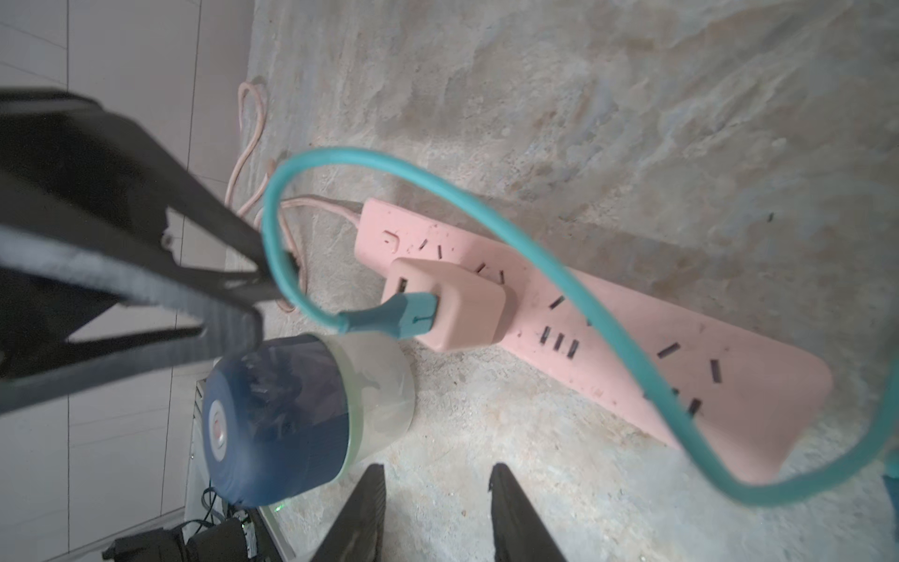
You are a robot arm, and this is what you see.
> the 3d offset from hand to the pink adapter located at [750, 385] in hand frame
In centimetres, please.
Right by 10.2 cm, up by 1.9 cm, forward by 1.8 cm.
